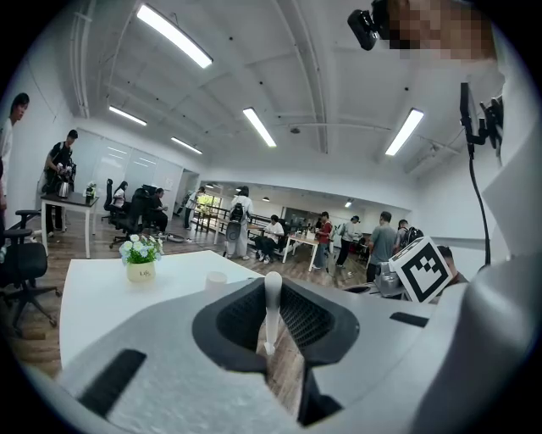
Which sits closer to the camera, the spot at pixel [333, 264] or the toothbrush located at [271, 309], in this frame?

toothbrush located at [271, 309]

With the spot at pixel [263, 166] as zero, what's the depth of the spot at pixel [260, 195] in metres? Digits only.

1.27

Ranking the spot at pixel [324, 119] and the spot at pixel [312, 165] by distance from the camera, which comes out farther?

spot at pixel [312, 165]

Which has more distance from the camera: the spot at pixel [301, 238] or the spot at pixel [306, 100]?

spot at pixel [301, 238]

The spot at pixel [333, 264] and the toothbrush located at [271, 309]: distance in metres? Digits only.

4.40

